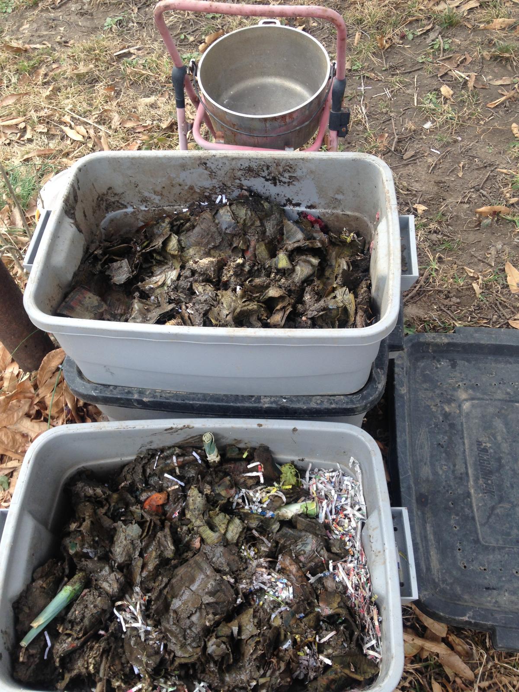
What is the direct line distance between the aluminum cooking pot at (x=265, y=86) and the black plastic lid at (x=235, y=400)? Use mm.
About 764 mm.
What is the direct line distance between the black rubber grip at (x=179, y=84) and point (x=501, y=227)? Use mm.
About 937 mm.
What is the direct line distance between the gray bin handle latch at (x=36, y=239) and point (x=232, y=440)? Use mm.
About 510 mm.
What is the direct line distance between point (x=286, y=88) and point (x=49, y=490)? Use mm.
About 999 mm.
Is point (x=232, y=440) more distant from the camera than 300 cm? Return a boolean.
False
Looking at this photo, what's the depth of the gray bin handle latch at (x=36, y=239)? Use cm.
About 122.3 cm.
